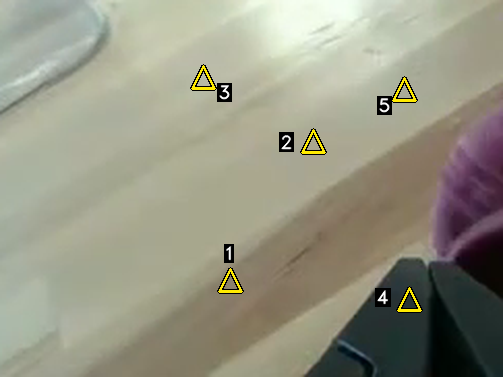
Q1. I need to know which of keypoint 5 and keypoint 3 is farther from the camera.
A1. keypoint 3

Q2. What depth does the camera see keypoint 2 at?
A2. 0.287 m

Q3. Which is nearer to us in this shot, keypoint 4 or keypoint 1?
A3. keypoint 4

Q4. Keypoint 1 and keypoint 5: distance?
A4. 0.109 m

